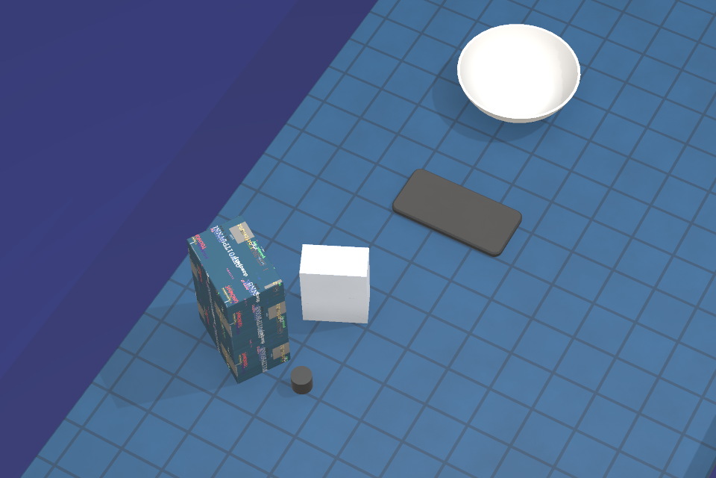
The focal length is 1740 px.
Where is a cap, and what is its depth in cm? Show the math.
Location: (301, 379)
Endpoints: (300, 366), (302, 393)
Span in pixels = sqrt((302 - 300)**2 + (393 - 366)**2) = 27 px
Real span ~ 3.0 cm
Distance from the camera = focal length * real span / span in pixels = 1740 * 3.0 / 27 = 193.3 cm
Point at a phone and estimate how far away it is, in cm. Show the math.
Location: (457, 212)
Endpoints: (402, 187), (511, 236)
Span in pixels = sqrt((511 - 402)**2 + (236 - 187)**2) = 120 px
Real span ~ 14.2 cm
Distance from the camera = focal length * real span / span in pixels = 1740 * 14.2 / 120 = 205.9 cm
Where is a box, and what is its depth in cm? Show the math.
Location: (335, 283)
Endpoints: (300, 281), (369, 285)
Span in pixels = sqrt((369 - 300)**2 + (285 - 281)**2) = 69 px
Real span ~ 7.5 cm
Distance from the camera = focal length * real span / span in pixels = 1740 * 7.5 / 69 = 189.1 cm
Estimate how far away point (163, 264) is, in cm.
273.5
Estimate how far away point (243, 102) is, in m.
2.917
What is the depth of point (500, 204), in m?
2.017
